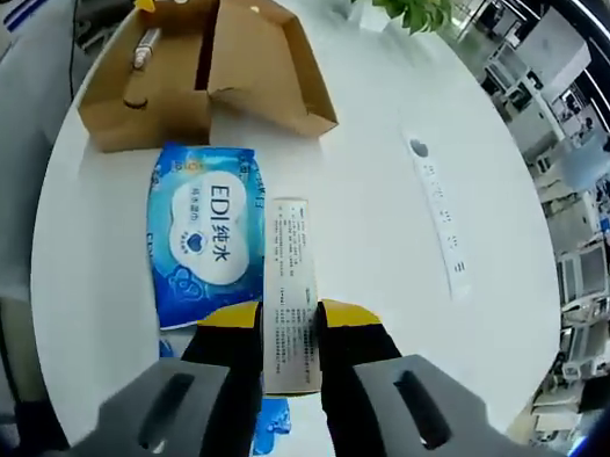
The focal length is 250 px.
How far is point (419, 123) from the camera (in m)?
0.41
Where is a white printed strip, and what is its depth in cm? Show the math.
Position in the image: (290, 281)
Edges: (263, 296), (317, 296)
Span in the image = 317 − 263 = 54 px
True span ≈ 2.7 cm
Depth = focal length × true span / span in the image = 250 × 2.7 / 54 = 12.5 cm
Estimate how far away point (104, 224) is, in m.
0.22
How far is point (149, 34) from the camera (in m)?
0.32
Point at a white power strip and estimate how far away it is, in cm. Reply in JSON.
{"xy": [437, 217], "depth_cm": 32.7}
